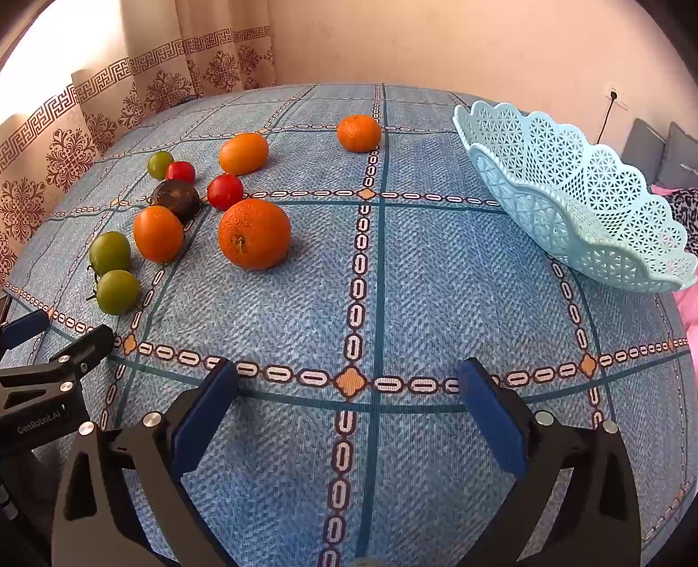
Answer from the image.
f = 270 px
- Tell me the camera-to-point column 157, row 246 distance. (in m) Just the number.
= 0.135
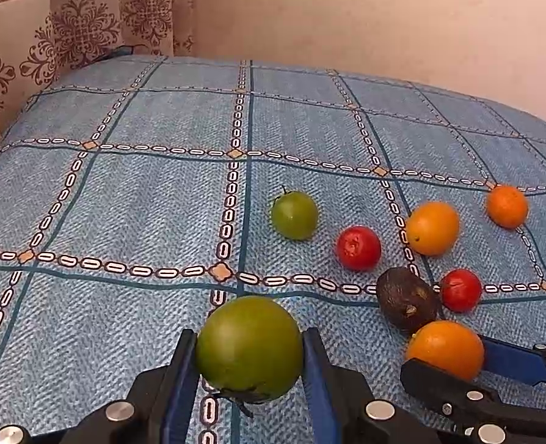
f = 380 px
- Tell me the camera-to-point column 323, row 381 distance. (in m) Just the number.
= 0.087
